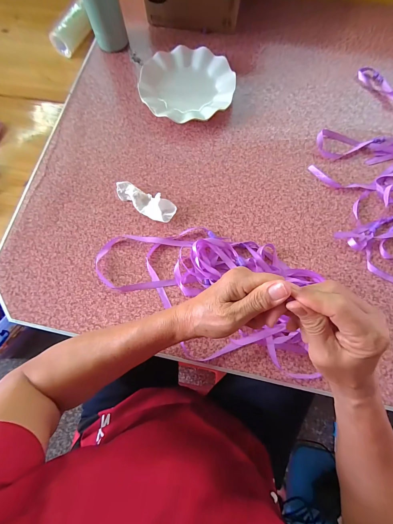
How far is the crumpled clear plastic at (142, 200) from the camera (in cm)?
41.3
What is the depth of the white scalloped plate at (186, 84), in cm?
47.9
